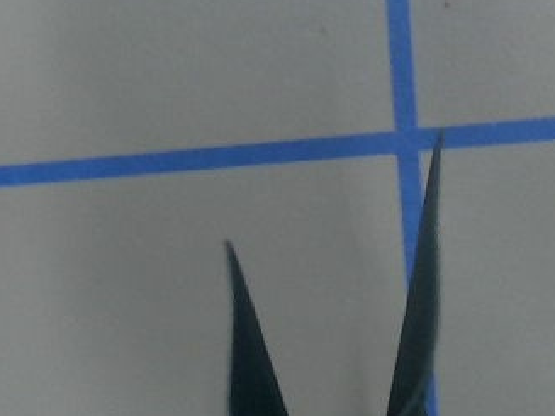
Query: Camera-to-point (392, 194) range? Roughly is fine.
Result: 35 cm
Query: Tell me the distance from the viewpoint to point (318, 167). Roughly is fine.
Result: 35 cm
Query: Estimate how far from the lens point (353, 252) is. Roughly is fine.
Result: 35 cm
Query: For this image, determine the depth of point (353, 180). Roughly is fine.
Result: 35 cm
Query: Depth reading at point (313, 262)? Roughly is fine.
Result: 35 cm
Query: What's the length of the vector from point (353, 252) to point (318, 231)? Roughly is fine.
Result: 2 cm
